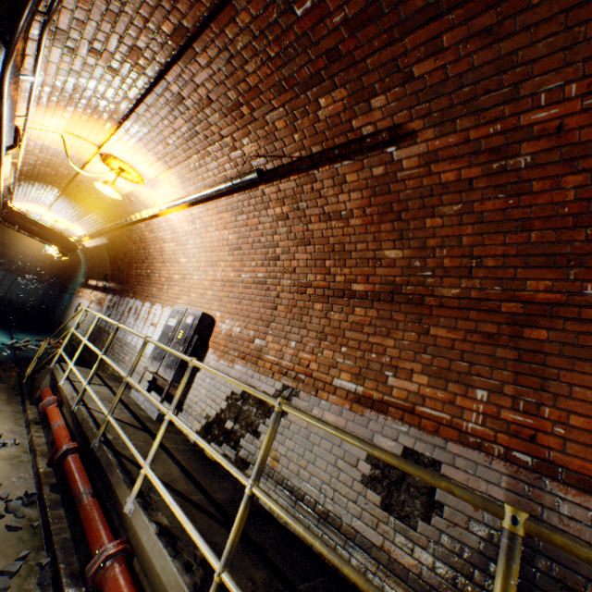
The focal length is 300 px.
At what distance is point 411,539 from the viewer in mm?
2344

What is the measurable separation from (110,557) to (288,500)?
5.26ft

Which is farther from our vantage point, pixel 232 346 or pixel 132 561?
pixel 232 346

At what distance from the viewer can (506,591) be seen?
3.25 feet

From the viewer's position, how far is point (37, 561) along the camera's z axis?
2.79 meters

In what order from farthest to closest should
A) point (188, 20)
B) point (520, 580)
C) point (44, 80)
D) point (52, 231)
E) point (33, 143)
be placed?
point (52, 231)
point (33, 143)
point (44, 80)
point (188, 20)
point (520, 580)

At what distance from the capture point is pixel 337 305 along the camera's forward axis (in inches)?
143

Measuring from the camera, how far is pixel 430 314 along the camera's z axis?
2.84 m

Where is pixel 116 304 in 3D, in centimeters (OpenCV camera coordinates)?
(-589, 29, 969)

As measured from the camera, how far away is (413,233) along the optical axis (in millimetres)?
2895

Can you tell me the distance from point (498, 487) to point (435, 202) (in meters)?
2.31

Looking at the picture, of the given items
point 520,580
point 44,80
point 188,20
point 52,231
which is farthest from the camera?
point 52,231

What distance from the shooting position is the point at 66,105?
157 inches

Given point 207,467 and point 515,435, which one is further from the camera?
point 207,467

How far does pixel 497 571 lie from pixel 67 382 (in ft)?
20.2

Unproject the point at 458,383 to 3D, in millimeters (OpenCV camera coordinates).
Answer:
(1398, 753, 2549)

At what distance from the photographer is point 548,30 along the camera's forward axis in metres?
1.74

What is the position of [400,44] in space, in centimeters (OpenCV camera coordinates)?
(75, -182, 214)

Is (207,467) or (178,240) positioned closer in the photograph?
(207,467)

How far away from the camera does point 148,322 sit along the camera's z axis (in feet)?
24.3

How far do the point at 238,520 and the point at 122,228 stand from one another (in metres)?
8.86

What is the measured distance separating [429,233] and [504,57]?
4.25 feet

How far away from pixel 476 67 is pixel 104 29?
3.18 meters
